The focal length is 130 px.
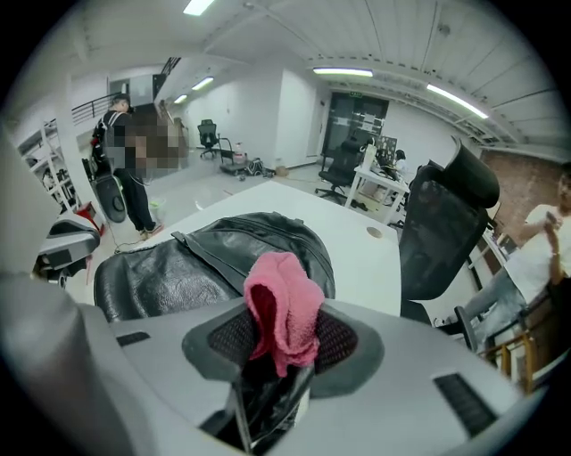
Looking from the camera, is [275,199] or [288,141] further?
[288,141]

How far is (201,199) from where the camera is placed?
1.994 metres

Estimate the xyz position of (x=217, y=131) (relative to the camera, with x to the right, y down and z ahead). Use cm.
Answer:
(-209.5, -315.8, 339.1)

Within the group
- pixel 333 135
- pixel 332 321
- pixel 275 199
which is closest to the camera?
pixel 332 321

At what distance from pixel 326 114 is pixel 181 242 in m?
5.537

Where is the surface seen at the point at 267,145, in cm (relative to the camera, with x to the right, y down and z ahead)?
(-39.4, -201.0, 280.8)

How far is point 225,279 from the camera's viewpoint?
0.146m

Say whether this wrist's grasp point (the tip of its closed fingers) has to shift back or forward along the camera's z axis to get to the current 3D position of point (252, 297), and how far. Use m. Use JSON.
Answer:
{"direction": "back", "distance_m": 0.025}

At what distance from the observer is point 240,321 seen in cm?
7.8

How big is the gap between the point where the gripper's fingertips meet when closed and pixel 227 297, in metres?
0.062

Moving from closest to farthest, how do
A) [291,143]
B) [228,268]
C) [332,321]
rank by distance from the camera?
[332,321] < [228,268] < [291,143]

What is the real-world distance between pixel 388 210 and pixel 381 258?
278.8cm

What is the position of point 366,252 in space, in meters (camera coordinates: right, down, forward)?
(0.223, 0.056, 0.332)

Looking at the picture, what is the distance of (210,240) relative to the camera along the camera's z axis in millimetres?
239

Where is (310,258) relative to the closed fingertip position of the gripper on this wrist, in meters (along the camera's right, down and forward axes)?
(0.049, -0.009, 0.110)

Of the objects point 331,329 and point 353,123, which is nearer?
point 331,329

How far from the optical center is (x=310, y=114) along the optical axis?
2990mm

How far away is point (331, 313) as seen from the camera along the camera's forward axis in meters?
0.078

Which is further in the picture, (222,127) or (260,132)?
(222,127)

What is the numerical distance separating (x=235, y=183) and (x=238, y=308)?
9.332ft

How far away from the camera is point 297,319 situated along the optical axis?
0.258ft

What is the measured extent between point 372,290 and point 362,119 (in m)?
5.197

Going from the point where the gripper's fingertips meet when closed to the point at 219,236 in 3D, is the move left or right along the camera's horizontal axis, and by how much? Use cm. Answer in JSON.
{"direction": "left", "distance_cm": 12.5}

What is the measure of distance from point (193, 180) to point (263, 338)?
337.2cm

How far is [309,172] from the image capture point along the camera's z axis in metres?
3.584

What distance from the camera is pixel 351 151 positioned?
2.153 meters

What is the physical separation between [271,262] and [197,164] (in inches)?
180.84
